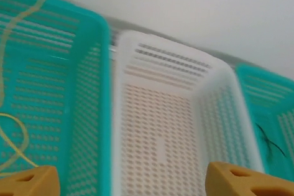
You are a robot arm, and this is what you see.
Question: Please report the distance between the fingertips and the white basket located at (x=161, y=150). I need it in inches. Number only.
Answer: 15

